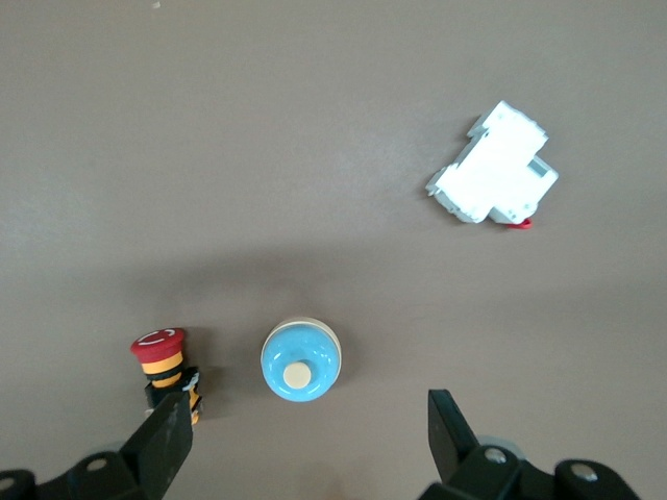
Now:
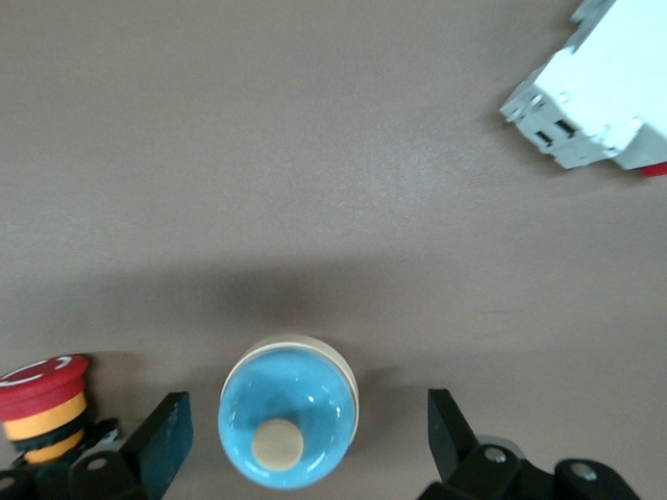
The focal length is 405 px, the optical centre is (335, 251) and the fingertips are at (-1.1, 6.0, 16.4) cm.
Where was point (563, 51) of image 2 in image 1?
[451, 166]
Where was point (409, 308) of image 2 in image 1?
[370, 301]
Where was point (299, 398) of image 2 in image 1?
[308, 352]
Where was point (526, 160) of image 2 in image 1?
[441, 216]
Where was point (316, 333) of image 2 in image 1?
[317, 315]
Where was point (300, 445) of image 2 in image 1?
[309, 376]
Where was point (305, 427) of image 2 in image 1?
[312, 366]
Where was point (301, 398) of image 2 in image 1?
[309, 351]
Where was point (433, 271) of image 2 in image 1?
[385, 279]
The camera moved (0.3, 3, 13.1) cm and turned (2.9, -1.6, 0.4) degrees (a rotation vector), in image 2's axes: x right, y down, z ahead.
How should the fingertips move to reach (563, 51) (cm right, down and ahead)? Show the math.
In image 1: (451, 166)
Lens distortion: small
With the camera's turn undone = (451, 166) rotated by (-2.9, 1.6, -0.4) degrees = (462, 186)
Disparity in y = 186 - 51 = 135 px
Pixels from centre = 186 - 251 = -65 px
Depth = (focal length × move down - pixels from centre × move ahead) / disparity = (405 × 3 - (-65) × 13.1) / 135 = (1215 - (-851.5)) / 135 = 2066.5 / 135 = 15.3 cm
Right of the camera ≈ 8.7 cm
Down from the camera ≈ -7.7 cm
Offset = (right, down, depth) - fingertips = (8.7, -7.7, 15.3) - (-1.1, 6.0, 16.4) = (9.8, -13.7, -1.1) cm
Is that point where the fingertips would close? no
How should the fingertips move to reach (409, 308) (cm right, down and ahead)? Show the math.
In image 1: (370, 301)
Lens distortion: small
With the camera's turn undone = (370, 301) rotated by (-2.9, 1.6, -0.4) degrees = (382, 322)
Disparity in x = 382 - 409 = -27 px
Pixels from centre = 382 - 335 = 47 px
Depth = (focal length × move right - pixels from centre × move ahead) / disparity = (405 × 0.3 - 47 × 13.1) / (-27) = (121.5 - 615.7) / (-27) = -494.2 / (-27) = 18.3 cm
Right of the camera = (x - centre x) × depth / focal length = (409 - 335) × 18.3 / 405 = 3.3 cm
Down from the camera = (y - centre y) × depth / focal length = (308 - 251) × 18.3 / 405 = 2.6 cm
Offset = (right, down, depth) - fingertips = (3.3, 2.6, 18.3) - (-1.1, 6.0, 16.4) = (4.4, -3.4, 1.9) cm
Is that point where the fingertips would close? no
